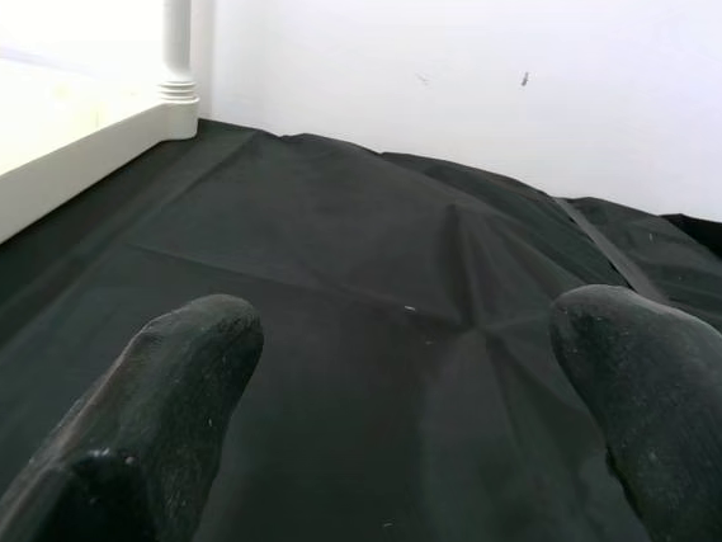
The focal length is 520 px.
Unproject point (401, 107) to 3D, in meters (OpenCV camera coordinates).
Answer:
(0.039, -0.160, 0.498)

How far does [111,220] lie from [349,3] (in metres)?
0.295

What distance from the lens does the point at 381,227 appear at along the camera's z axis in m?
0.351

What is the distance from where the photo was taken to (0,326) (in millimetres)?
217

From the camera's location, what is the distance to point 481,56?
47.4cm

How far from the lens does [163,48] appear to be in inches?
19.05

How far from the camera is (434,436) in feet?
0.675

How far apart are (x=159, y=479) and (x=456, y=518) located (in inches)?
5.47

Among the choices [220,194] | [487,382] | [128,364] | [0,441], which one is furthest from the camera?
[220,194]

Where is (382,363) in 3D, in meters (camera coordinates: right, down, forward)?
(0.010, 0.042, 0.236)

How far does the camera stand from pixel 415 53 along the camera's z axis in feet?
1.567

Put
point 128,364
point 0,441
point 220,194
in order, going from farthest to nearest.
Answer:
point 220,194 → point 0,441 → point 128,364

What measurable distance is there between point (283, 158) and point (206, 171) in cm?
7.0

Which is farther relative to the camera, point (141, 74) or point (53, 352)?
point (141, 74)

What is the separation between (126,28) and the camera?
48.2 centimetres

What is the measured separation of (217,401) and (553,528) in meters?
0.151

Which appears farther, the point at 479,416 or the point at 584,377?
the point at 479,416

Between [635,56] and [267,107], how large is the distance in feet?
1.140

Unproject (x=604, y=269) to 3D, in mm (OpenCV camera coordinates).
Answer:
(172, -1, 362)

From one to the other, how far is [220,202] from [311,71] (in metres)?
0.200

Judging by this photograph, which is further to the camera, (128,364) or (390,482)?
(390,482)

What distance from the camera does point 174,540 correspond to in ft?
0.224

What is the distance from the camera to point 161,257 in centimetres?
29.4
